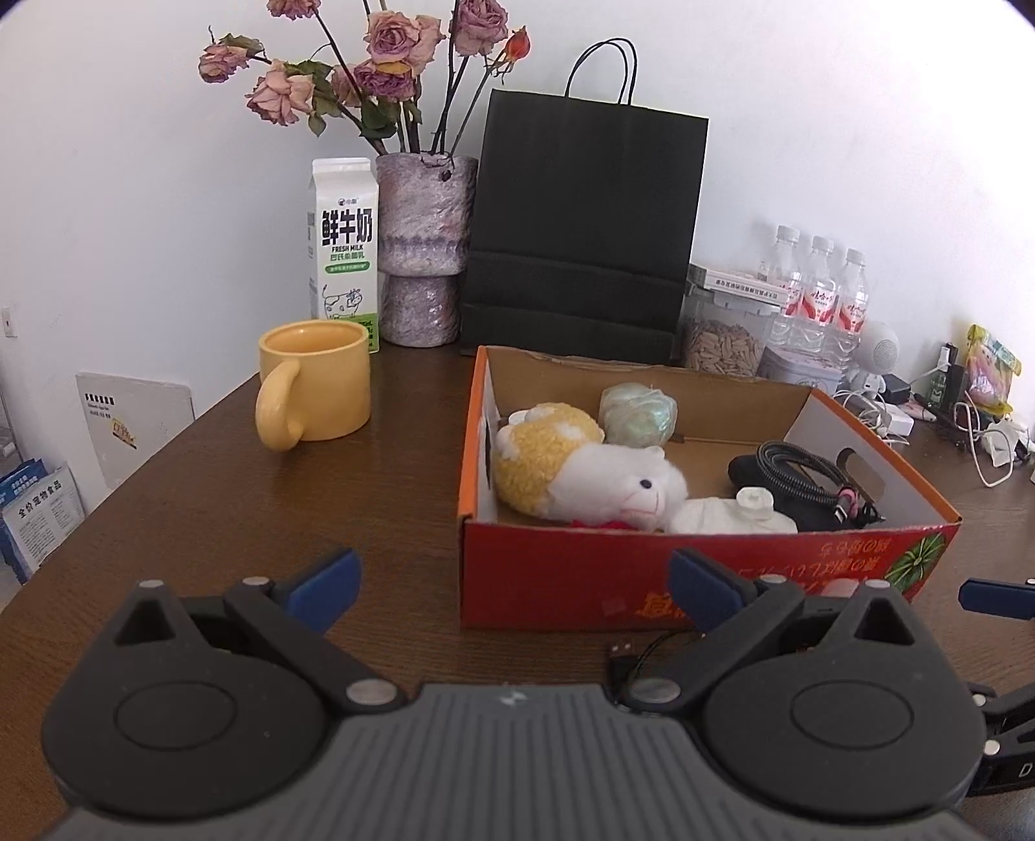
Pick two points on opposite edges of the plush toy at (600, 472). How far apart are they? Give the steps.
Physical size ≈ 11.7 cm
Edges: (495, 446), (686, 494)
Apparent size = √((686 - 495)² + (494 - 446)²) = 197 px
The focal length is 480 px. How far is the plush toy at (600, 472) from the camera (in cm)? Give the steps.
Depth = focal length × physical size / apparent size = 480 × 11.7 / 197 = 28.5 cm
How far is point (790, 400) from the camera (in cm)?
41.3
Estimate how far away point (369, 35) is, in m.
0.337
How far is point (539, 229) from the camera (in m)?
0.512
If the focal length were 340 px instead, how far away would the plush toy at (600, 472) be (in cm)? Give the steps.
Depth = focal length × physical size / apparent size = 340 × 11.7 / 197 = 20.2 cm
